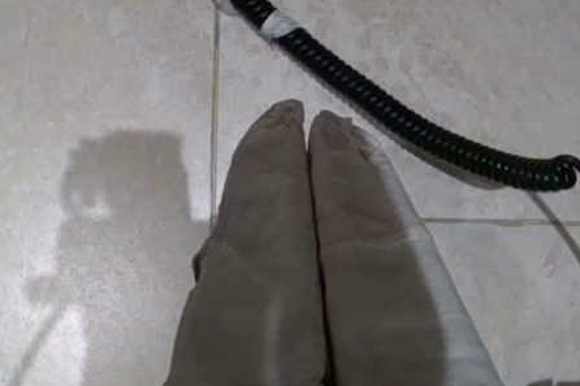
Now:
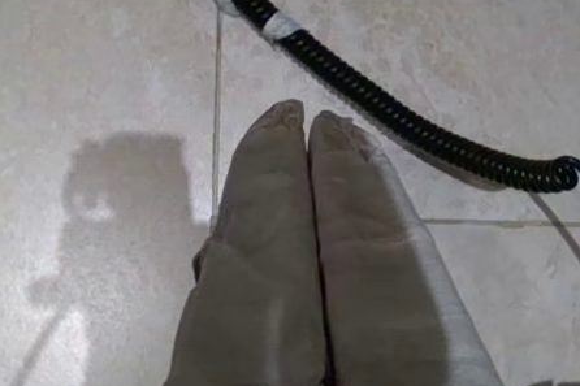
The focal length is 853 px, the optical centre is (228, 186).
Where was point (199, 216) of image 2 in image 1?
[198, 215]
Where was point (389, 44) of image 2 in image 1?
[387, 43]
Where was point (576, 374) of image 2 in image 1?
[575, 374]
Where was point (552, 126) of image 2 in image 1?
[550, 125]
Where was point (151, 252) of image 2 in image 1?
[150, 251]
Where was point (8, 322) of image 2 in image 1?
[6, 322]
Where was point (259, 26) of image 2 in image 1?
[257, 25]
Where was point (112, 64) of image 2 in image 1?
[110, 63]
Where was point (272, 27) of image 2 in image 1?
[270, 26]
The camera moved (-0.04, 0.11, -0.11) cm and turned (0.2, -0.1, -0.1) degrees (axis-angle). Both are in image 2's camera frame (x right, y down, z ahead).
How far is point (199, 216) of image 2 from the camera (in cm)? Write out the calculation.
Match in image 1: (198, 215)
Lens distortion: small
With the camera's turn undone = (198, 215) rotated by (-0.2, 0.1, 0.1) degrees = (199, 218)
Shift in y = 218 − 216 = 2 px, too small to triangulate
Depth ≈ 60.7 cm
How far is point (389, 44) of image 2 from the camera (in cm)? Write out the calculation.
Match in image 1: (387, 43)
Lens distortion: small
With the camera's turn undone = (387, 43) rotated by (-0.2, 0.1, 0.1) degrees = (389, 46)
Shift in y = 46 − 44 = 2 px, too small to triangulate
Depth ≈ 61.7 cm
